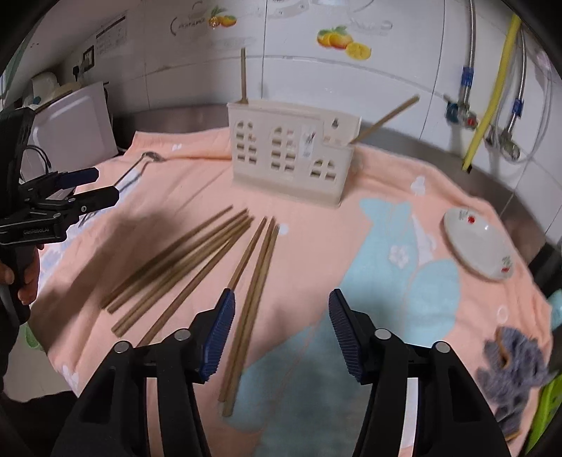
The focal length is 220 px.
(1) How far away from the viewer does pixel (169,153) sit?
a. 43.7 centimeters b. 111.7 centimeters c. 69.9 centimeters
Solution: a.
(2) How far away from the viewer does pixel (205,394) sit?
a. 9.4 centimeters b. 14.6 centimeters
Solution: b.
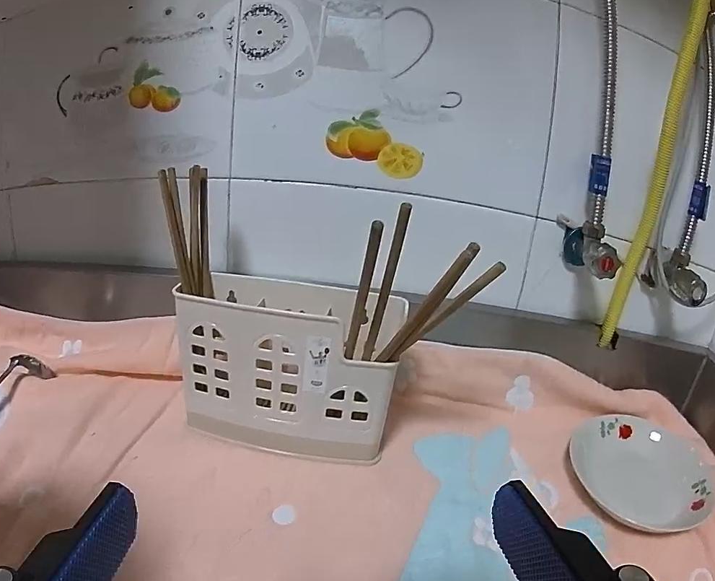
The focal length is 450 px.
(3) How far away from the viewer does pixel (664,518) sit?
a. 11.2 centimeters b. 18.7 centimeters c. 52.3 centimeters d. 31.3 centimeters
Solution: d.
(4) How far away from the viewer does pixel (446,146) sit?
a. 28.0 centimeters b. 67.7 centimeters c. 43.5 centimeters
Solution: c.
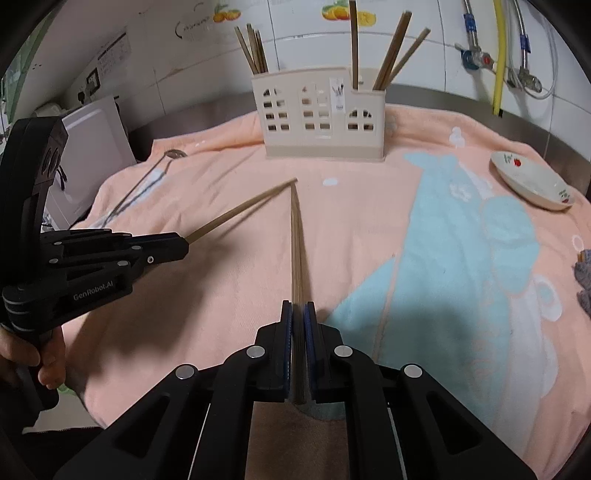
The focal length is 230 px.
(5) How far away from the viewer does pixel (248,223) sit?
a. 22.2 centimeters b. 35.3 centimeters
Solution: a.
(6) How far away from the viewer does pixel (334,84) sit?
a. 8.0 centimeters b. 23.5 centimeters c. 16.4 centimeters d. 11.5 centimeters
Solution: b.
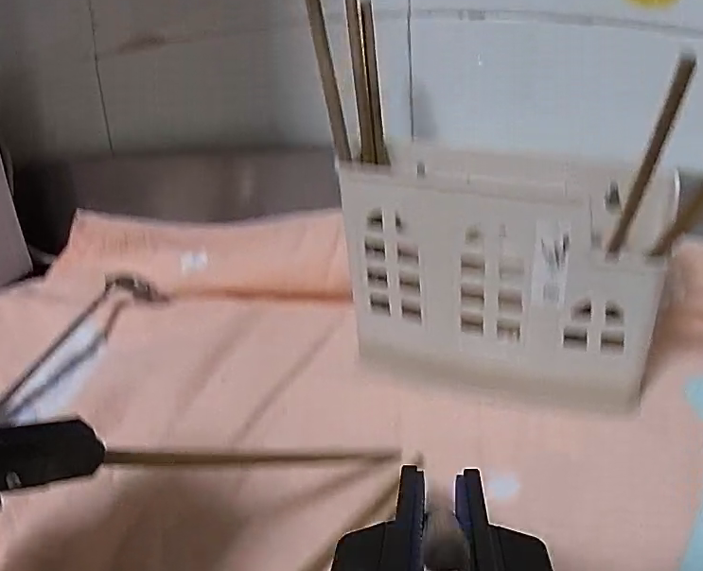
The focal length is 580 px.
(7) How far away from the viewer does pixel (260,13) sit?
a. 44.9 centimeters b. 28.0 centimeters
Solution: a.
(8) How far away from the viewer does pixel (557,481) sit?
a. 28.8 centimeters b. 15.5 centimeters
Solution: a.
